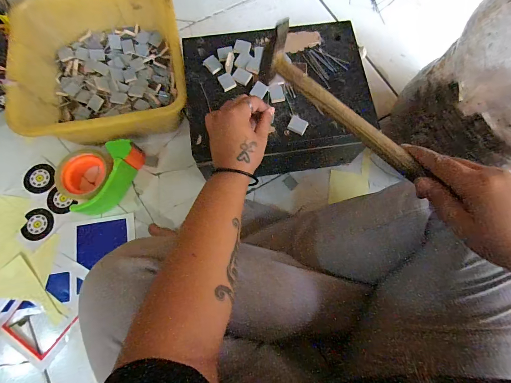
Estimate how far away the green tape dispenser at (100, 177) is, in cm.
48.7
